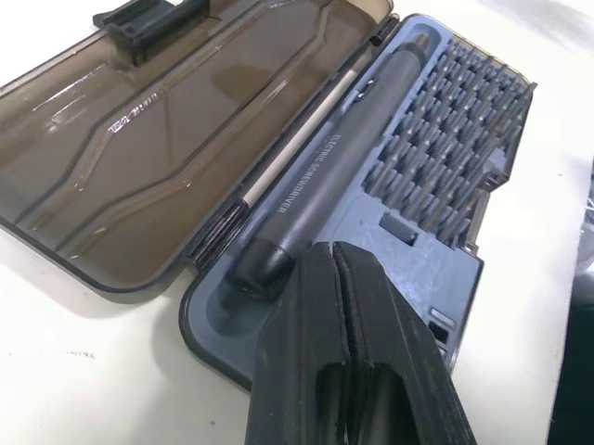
1. Give me the depth of the spot at (358,260). Tell me briefly.
Looks like 7.9 cm.
2. The spot at (287,28) to the spot at (56,351), how far? Tell me briefly.
Looks like 16.9 cm.
3. Along the viewing direction, how far away is the spot at (56,351)? Tell me briefly.
Somewhere near 10.2 cm.
4. Please give distance of the spot at (303,208) from the spot at (429,140). Tell me briefly.
Around 7.0 cm.
5. Tell me the distance from the viewpoint to the spot at (287,28). Tell me briefly.
Maybe 18.3 cm.
6. Estimate the true distance between the spot at (194,416) and the spot at (331,39). Tell me briefly.
About 18.0 cm, straight-line.
7. Distance of the spot at (194,416) from the lens? Tell me briefly.
It's 10.2 cm away.
8. I need to know: is the spot at (303,208) over 30 cm from the camera?
no
